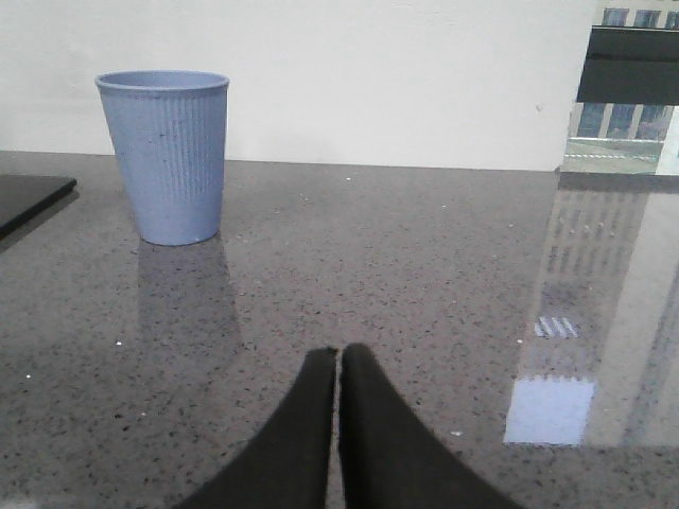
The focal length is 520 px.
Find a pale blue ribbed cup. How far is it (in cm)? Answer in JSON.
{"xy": [164, 154], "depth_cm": 32.6}
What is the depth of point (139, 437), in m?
0.205
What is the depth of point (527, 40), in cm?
51.7
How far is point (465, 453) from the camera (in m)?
0.204
